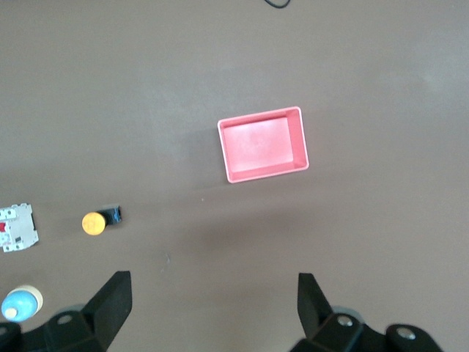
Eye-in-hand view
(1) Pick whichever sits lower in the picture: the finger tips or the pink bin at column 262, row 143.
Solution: the finger tips
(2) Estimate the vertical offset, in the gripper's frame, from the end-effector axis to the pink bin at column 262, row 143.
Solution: 80 mm up
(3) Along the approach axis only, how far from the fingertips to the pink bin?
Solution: about 401 mm
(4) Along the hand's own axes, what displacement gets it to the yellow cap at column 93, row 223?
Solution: 228 mm left, 55 mm down and 312 mm forward
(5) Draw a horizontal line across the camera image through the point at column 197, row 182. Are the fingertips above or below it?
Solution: below
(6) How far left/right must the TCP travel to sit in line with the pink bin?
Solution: 66 mm right
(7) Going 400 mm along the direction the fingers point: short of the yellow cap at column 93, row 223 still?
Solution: no
